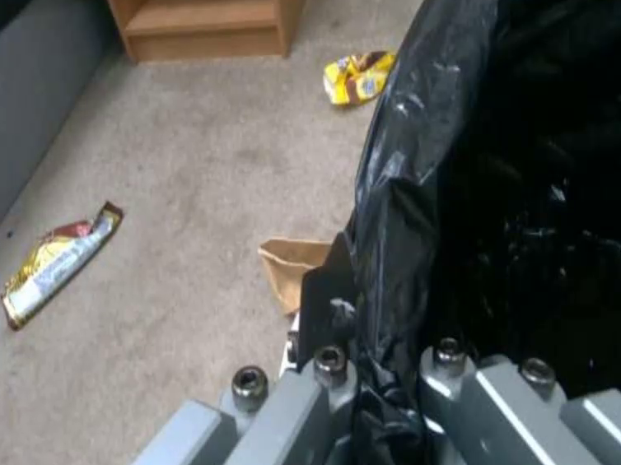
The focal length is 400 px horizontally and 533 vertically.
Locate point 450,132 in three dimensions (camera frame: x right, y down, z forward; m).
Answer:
(0.042, -0.022, 0.120)

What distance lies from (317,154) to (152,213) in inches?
11.43

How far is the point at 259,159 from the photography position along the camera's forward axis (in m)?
0.715

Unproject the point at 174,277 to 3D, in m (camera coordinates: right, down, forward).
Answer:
(-0.204, 0.051, 0.595)

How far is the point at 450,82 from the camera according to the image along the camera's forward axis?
0.124m

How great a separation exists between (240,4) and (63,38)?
0.376 metres

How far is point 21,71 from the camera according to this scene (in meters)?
0.737

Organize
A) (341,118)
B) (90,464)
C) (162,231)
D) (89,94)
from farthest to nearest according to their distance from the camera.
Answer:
(89,94) > (341,118) > (162,231) > (90,464)

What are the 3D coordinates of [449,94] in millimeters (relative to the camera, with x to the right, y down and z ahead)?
(42, -31, 123)

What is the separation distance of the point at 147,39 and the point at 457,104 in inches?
38.16

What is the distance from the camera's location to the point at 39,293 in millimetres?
590

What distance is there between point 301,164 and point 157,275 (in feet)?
0.888

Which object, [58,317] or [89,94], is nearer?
[58,317]

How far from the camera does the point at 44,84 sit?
2.601 ft

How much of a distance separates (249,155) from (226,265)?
19.2 cm

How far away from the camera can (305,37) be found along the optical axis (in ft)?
3.051

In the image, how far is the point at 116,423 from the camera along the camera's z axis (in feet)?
1.583

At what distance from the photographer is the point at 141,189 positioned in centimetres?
71.5

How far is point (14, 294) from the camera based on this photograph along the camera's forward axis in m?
0.579

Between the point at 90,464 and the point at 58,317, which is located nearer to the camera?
the point at 90,464

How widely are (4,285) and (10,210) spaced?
205 millimetres

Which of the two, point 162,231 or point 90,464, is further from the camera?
point 162,231

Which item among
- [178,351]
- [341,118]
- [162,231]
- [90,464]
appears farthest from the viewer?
[341,118]
